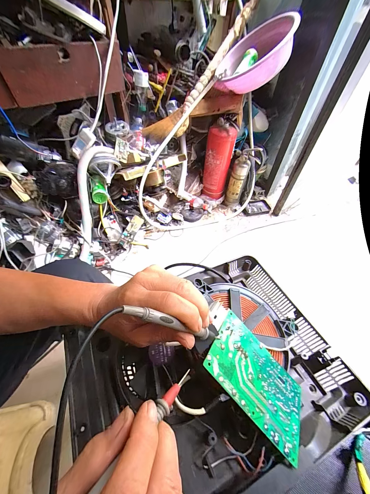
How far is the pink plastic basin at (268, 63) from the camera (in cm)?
88.9
